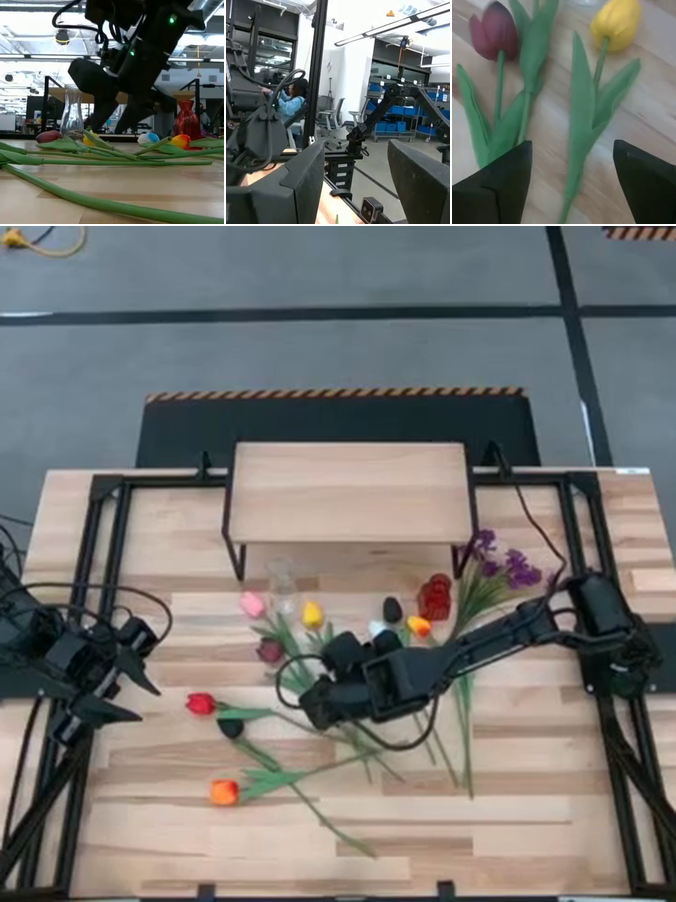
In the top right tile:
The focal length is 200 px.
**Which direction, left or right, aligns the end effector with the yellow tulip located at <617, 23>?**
Right.

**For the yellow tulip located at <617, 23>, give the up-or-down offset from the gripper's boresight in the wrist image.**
6.5 cm up.

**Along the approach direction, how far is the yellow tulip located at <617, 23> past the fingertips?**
6.0 cm.

